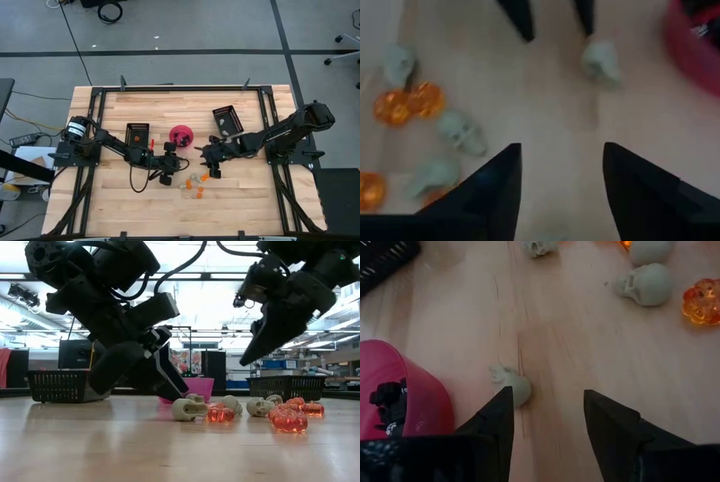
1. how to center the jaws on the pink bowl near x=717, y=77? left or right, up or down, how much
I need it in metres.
0.093 metres to the right / 0.013 metres up
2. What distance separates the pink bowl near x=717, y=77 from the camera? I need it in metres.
0.163 metres
